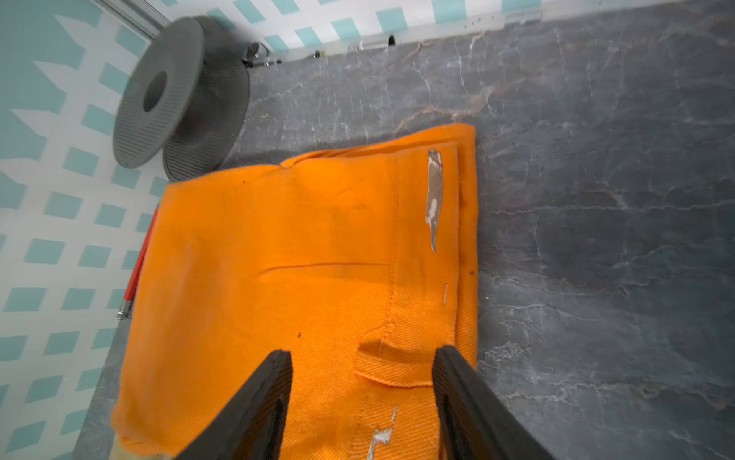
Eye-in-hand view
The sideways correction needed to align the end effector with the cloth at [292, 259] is 5.7 cm to the left.
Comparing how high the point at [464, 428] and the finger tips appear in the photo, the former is lower.
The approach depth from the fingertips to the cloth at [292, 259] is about 10.9 cm.
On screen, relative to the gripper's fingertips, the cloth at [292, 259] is higher.
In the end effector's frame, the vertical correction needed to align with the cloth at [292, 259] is 2.6 cm down.
